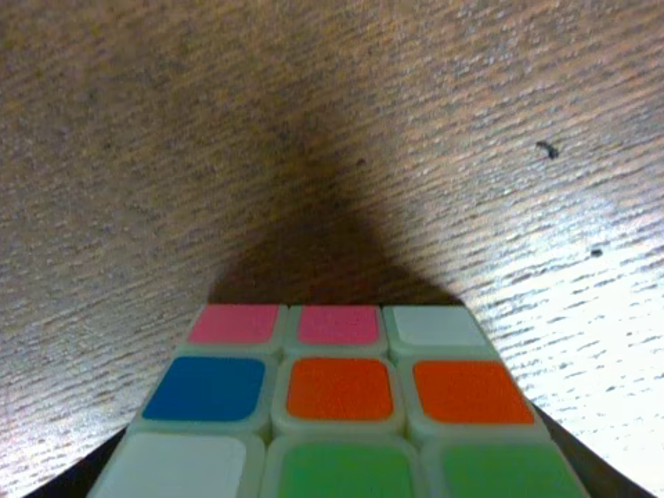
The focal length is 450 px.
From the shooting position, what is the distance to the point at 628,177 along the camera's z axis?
8.5cm

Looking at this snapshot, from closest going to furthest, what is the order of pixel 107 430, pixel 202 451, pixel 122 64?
pixel 202 451
pixel 122 64
pixel 107 430

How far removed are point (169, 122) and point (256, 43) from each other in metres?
0.021

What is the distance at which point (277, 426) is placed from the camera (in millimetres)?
61

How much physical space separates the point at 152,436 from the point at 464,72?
0.076 meters

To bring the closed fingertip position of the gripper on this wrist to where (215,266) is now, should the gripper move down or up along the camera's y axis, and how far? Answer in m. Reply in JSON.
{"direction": "up", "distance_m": 0.031}

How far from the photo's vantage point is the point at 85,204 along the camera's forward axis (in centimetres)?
8.7

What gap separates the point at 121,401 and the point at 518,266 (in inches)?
3.66

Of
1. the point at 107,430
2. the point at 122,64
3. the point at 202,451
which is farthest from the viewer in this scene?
the point at 107,430

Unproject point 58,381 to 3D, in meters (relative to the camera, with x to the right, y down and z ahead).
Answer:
(-0.062, 0.030, 0.102)

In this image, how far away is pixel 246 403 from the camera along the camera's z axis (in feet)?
0.214

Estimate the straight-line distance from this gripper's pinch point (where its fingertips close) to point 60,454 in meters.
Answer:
0.069

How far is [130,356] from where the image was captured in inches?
3.91

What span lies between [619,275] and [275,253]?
70 millimetres

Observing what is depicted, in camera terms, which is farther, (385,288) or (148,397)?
(385,288)

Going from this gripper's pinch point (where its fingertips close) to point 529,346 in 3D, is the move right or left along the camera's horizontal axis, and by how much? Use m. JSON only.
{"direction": "right", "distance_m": 0.043}

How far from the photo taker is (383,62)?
0.078m

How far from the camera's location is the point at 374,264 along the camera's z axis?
91mm

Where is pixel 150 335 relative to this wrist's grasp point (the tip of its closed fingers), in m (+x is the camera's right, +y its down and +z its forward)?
(-0.039, -0.016, 0.002)

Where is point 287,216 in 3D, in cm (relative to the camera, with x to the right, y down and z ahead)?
(-0.9, -0.6, 8.8)

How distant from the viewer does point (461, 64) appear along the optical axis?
0.078 meters

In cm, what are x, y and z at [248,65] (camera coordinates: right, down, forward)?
(-1.5, -3.2, 7.9)

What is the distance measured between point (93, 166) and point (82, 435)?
0.216 ft

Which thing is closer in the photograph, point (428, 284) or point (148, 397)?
point (148, 397)

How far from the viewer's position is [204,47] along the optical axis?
0.255ft

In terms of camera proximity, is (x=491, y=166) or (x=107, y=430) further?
(x=107, y=430)
